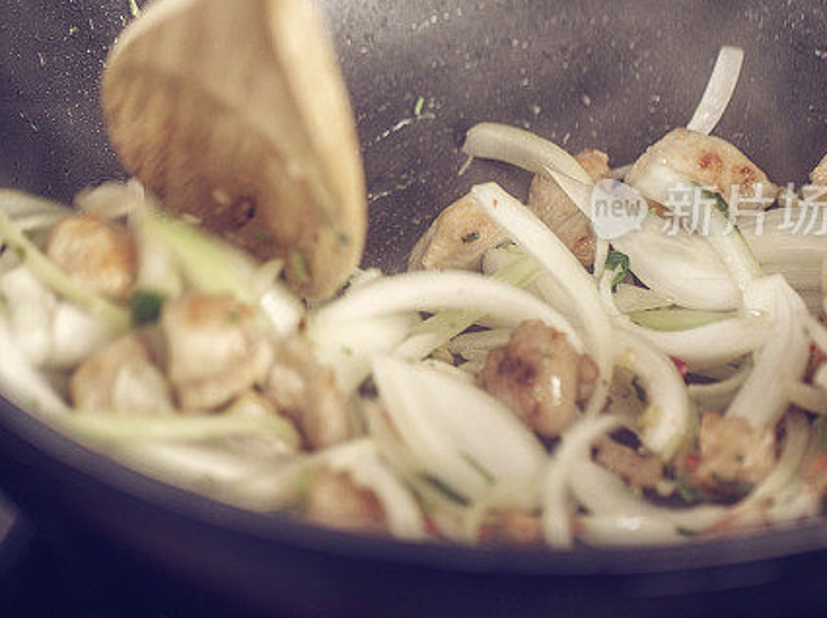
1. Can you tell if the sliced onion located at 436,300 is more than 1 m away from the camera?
No.
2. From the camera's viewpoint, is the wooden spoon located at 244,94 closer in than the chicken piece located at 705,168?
Yes.
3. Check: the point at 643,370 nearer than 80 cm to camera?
Yes.
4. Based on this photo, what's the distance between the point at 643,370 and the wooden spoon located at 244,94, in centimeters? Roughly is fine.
Around 13 cm, point to point.
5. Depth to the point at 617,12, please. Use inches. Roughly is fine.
I'd say 24 in.
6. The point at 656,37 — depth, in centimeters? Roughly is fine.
The depth is 62 cm.
